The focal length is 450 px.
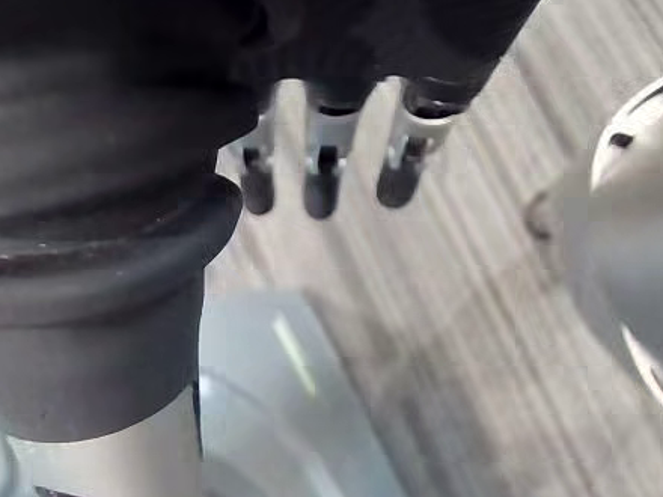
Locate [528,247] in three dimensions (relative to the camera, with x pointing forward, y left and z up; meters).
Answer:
(0.597, -0.252, 0.000)

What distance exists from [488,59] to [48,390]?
3.80 inches

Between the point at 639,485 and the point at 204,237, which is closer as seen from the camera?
the point at 204,237

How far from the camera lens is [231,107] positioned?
2.28 inches

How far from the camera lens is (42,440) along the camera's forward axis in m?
0.068

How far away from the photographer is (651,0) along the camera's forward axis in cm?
56.2

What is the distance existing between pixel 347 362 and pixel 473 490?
0.275 metres

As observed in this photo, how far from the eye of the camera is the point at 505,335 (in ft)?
1.981

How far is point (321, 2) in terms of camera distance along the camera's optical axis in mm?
66

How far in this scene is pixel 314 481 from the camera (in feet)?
1.233

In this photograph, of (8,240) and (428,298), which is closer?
(8,240)

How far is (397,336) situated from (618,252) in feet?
1.580

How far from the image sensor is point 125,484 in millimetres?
82

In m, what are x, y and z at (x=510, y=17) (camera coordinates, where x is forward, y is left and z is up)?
(0.081, -0.030, 0.040)

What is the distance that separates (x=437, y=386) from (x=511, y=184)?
289mm

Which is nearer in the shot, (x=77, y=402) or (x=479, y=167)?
(x=77, y=402)

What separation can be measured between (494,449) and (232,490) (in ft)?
1.390

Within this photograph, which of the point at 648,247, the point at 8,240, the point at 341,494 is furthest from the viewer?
the point at 341,494

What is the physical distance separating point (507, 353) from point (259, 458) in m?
0.387

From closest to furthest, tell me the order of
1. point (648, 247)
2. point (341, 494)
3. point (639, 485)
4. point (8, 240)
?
point (8, 240) → point (648, 247) → point (341, 494) → point (639, 485)

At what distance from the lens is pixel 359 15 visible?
7.0 cm

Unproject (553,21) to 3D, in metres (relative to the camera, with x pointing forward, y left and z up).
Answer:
(0.595, -0.279, 0.285)

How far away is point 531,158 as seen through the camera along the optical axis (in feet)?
1.966
